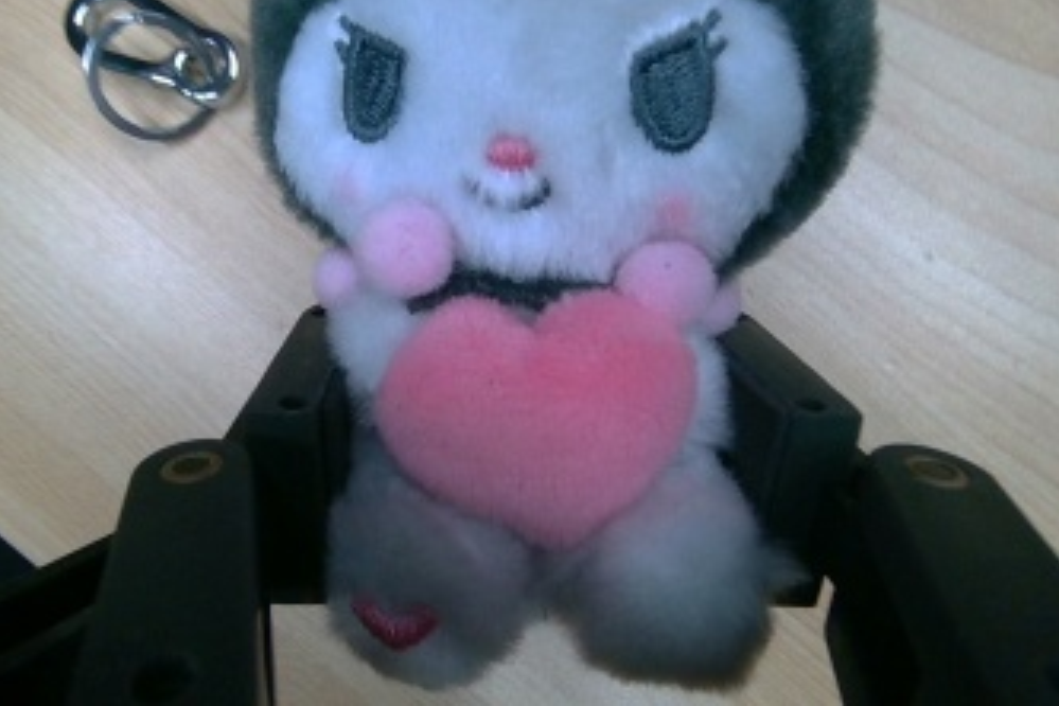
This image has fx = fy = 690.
<question>I need the width of the silver carabiner at <198, 71>. No need to be exact.</question>
<answer>About 0.03 m across.</answer>
<question>Test: the pink heart at <532, 411> width greater than 0.02 m? Return a boolean.</question>
<answer>True</answer>
<question>between the silver carabiner at <198, 71> and the pink heart at <532, 411> which is further from camera</question>
<answer>I'd go with the silver carabiner.</answer>
<question>I want to know how far the small plush toy at <564, 112> is from the camera. No need to be exact.</question>
<answer>About 0.07 m.</answer>
